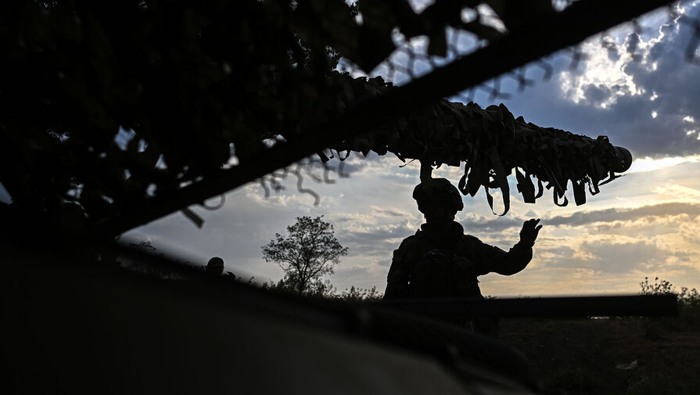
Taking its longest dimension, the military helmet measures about 0.3 meters.
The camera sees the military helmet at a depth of 4.5 meters.
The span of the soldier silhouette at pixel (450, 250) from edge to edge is 0.8 meters.
